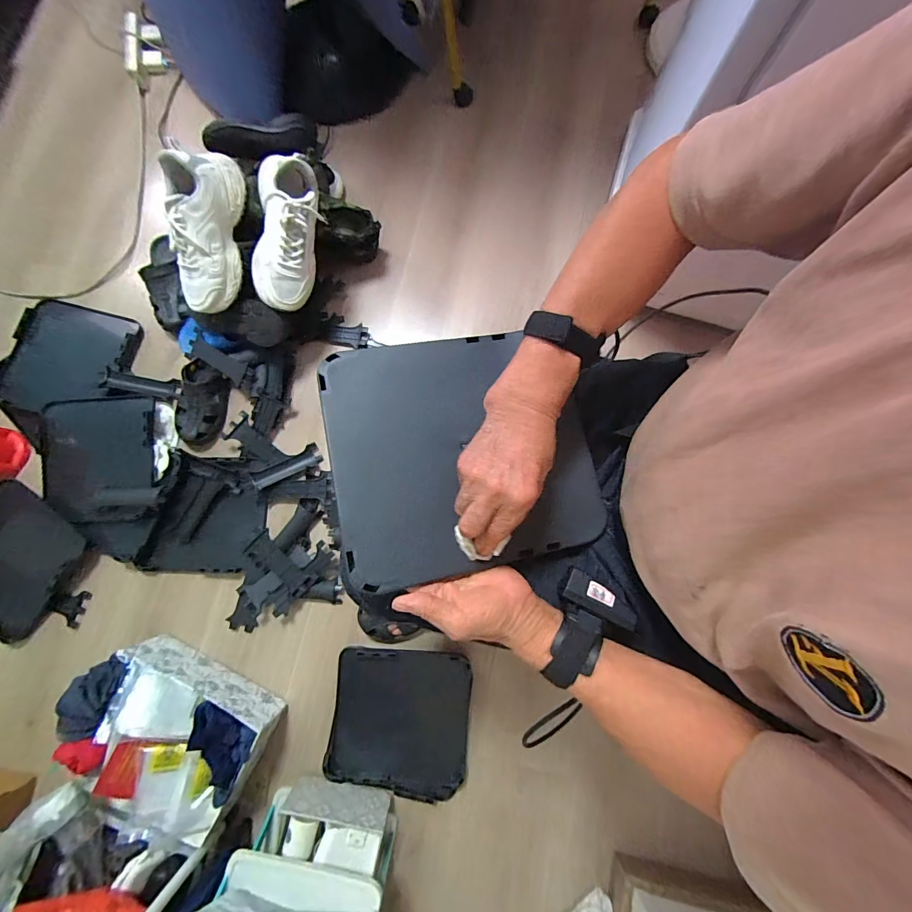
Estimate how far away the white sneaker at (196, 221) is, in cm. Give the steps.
Edge pixels: (198, 152), (219, 312)
True size across the line of sight ≈ 29.1 cm
Size in pixels = √((219 - 198)² + (312 - 152)²) = 161 px
Focal length ≈ 400 px
Depth = focal length × true size / size in pixels = 400 × 29.1 / 161 = 72.3 cm
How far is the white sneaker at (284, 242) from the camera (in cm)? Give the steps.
Edge pixels: (288, 155), (281, 311)
True size across the line of sight ≈ 29.4 cm
Size in pixels = √((288 - 281)² + (311 - 155)²) = 156 px
Depth = focal length × true size / size in pixels = 400 × 29.4 / 156 = 75.4 cm
